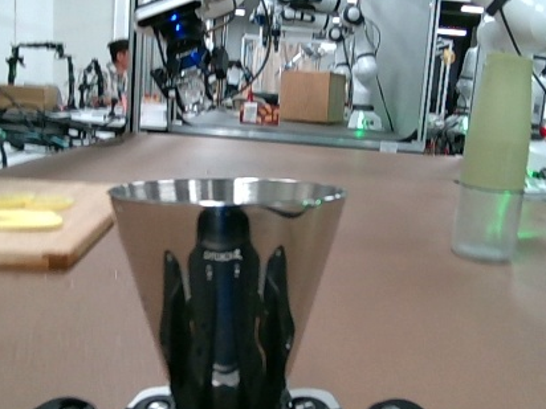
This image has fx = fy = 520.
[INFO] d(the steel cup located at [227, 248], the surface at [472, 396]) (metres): 0.281
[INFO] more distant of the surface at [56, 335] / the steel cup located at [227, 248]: surface at [56, 335]
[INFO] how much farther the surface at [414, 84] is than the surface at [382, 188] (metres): 1.570
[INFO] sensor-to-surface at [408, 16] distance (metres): 2.737
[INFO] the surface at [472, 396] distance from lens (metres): 0.315
